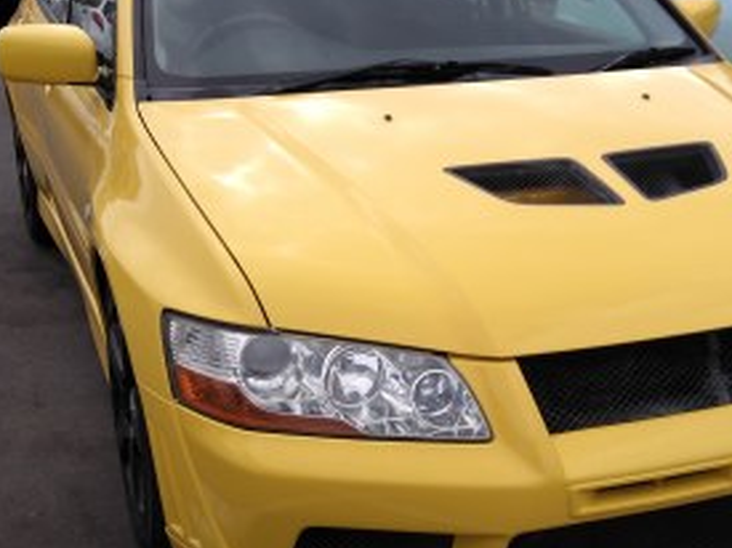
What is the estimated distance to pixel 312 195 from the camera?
266 centimetres

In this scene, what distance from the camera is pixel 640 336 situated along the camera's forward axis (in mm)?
2314

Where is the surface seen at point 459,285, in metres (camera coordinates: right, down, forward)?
(0.17, 0.02, 2.37)

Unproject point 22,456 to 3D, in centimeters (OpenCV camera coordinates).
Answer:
(-96, 51, 374)

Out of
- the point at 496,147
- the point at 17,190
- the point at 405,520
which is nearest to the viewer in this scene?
the point at 405,520

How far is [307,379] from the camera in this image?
2.34 metres

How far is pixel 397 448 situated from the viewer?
2265mm

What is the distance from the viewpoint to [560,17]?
3.65 metres

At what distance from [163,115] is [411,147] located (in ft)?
2.05

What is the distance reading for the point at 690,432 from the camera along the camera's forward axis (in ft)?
7.50

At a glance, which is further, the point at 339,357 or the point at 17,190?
the point at 17,190

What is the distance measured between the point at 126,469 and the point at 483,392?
47.6 inches

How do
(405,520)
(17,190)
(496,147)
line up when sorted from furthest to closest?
(17,190) → (496,147) → (405,520)

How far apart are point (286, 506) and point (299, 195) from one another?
26.8 inches

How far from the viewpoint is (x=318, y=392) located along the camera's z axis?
7.64ft

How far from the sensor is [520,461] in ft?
7.28

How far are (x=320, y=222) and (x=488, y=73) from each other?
0.92m

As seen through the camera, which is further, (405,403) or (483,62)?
(483,62)

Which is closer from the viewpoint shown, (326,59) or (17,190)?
(326,59)

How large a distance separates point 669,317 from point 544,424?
0.32 metres

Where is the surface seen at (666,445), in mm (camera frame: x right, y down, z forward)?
(530, 302, 2253)

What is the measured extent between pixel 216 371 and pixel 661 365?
0.81 meters

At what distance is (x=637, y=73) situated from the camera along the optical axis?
334cm
